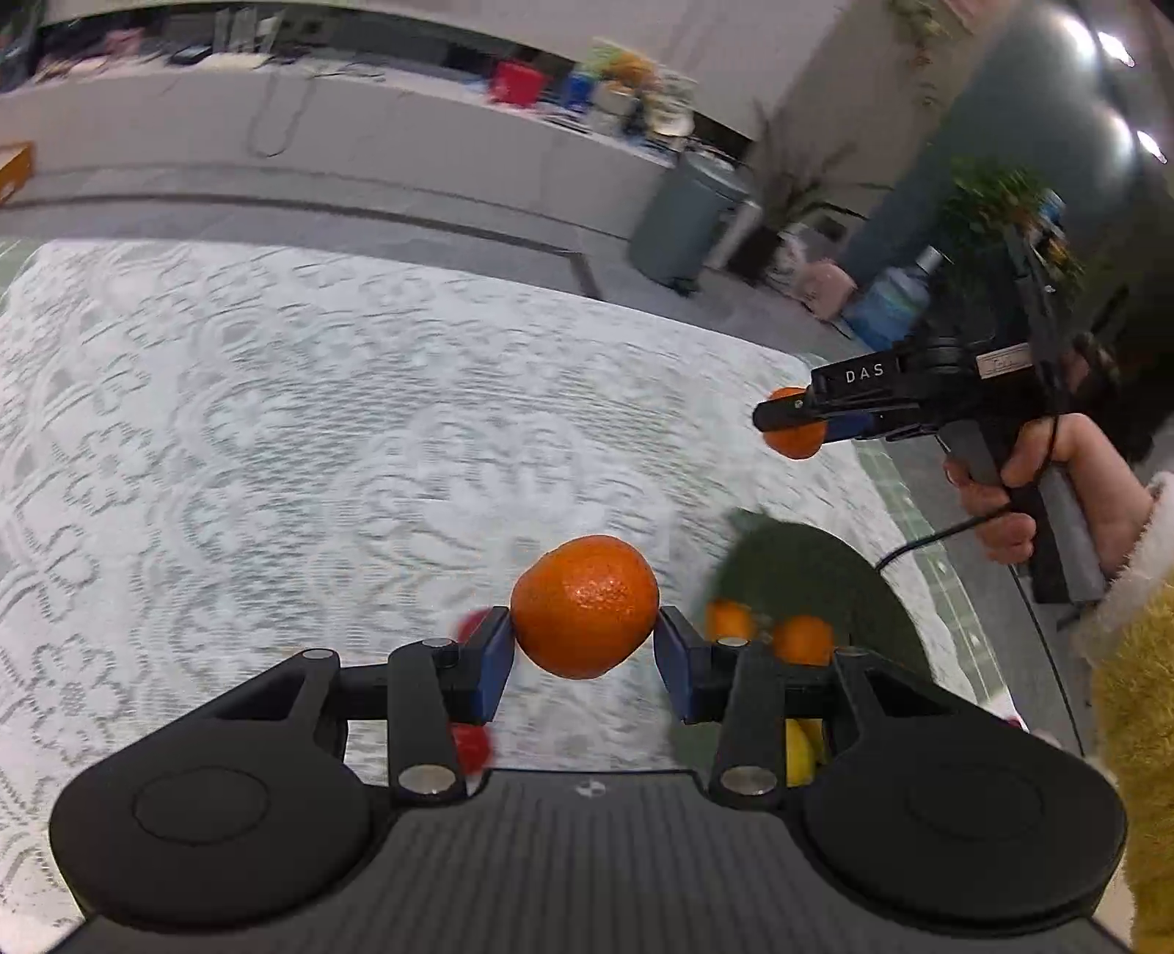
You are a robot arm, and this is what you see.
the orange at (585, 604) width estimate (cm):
4.0
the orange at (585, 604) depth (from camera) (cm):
13.4
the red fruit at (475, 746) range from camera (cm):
22.4
